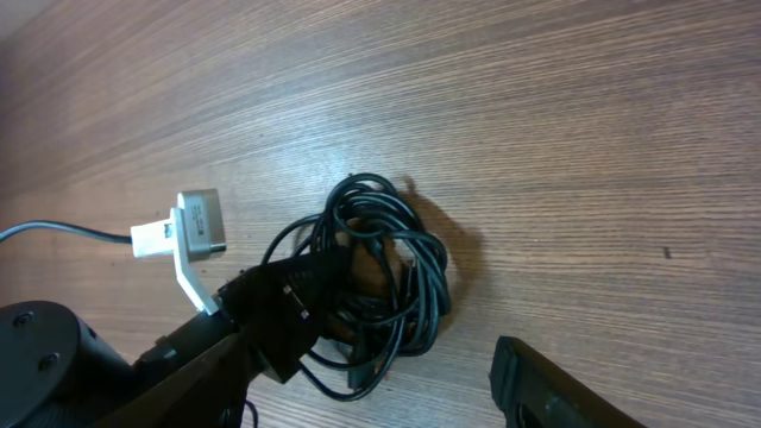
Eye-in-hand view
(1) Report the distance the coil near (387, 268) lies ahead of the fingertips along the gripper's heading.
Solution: 17.3 centimetres
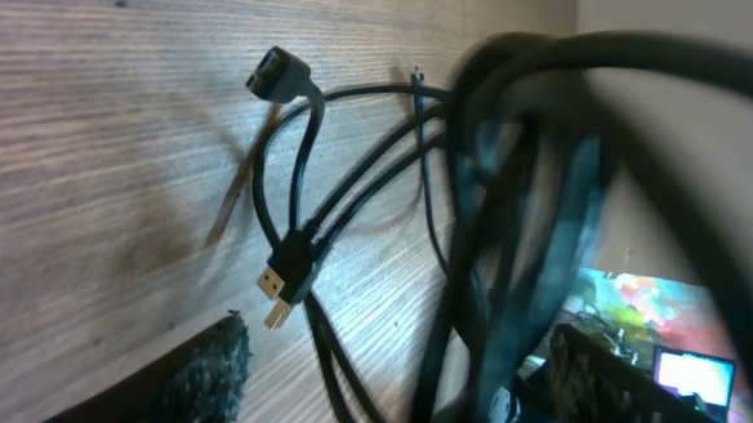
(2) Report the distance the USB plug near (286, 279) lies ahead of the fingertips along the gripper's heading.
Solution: 6.8 centimetres
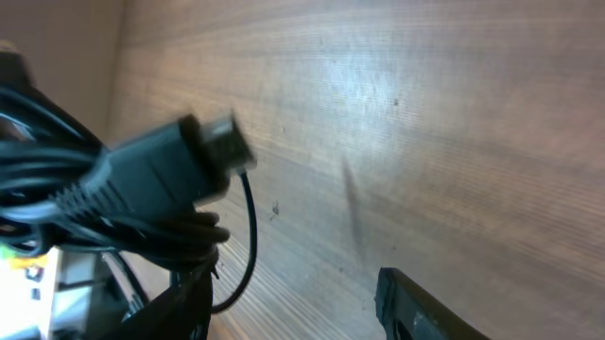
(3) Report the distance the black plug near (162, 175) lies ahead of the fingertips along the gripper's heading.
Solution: 2.9 centimetres
